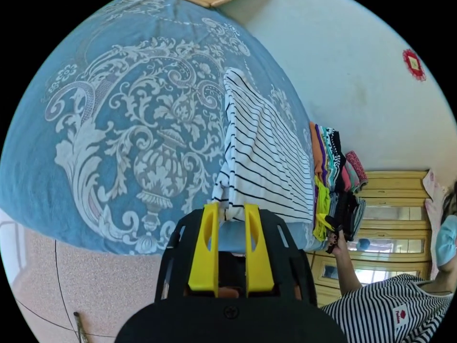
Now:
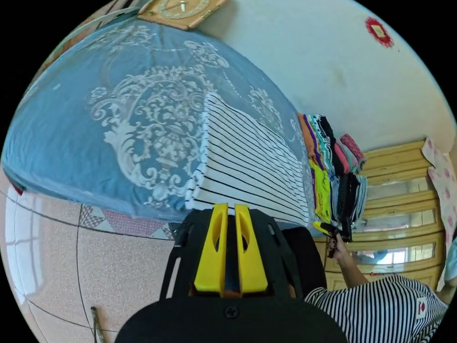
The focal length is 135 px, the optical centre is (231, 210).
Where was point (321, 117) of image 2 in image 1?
[334, 132]
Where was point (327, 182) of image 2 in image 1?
[328, 201]
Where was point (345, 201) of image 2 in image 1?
[341, 220]
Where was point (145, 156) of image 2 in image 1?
[118, 191]
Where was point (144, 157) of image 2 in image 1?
[116, 192]
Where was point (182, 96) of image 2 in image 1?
[189, 82]
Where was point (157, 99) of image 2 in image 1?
[148, 83]
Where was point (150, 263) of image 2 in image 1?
[133, 271]
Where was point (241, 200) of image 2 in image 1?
hidden
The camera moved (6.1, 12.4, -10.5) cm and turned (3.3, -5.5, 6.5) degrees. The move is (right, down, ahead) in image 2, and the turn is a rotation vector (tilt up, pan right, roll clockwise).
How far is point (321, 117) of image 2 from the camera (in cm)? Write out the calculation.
In image 1: (334, 132)
Lens distortion: too large to triangulate
Depth by eye ~ 90.1 cm
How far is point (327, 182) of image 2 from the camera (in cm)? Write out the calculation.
In image 1: (328, 201)
Lens distortion: too large to triangulate
Depth by eye ~ 102.2 cm
